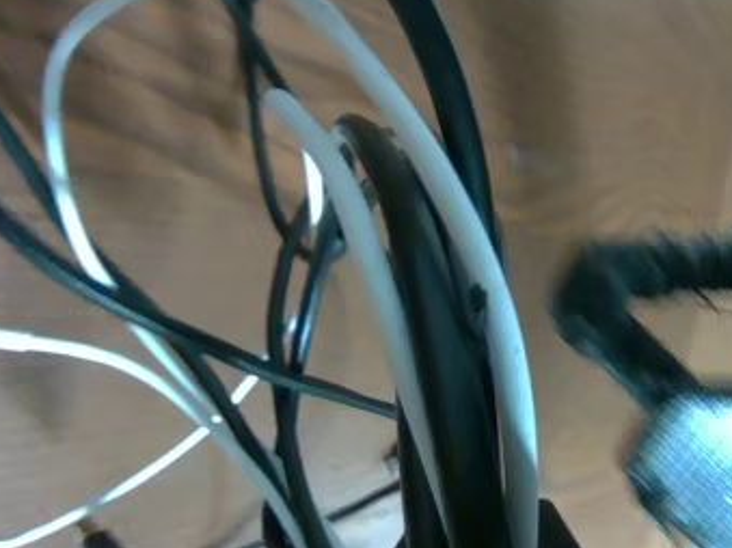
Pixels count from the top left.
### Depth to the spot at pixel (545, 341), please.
~20.0 inches

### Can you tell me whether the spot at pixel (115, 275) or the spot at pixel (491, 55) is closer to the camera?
the spot at pixel (115, 275)

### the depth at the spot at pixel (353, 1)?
~11.8 inches

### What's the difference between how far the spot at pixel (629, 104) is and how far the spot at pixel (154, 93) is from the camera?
~11.8 inches

